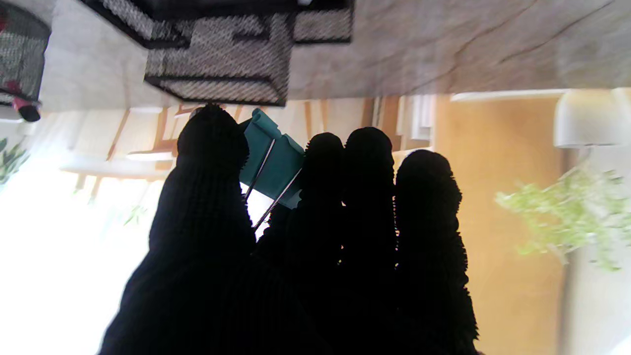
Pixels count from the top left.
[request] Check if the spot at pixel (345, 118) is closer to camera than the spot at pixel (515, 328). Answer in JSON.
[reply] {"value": false}
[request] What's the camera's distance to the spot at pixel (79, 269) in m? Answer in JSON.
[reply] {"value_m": 0.579}
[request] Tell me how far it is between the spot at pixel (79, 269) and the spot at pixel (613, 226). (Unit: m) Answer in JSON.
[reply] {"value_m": 0.910}
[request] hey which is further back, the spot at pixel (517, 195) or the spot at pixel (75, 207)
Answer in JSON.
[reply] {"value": "spot at pixel (75, 207)"}
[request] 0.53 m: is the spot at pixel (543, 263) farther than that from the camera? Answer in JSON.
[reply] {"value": false}
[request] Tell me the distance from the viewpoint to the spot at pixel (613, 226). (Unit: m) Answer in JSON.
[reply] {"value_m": 0.309}
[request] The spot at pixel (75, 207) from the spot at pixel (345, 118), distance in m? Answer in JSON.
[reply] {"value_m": 0.684}
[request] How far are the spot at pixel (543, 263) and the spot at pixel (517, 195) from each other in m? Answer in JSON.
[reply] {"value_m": 0.086}
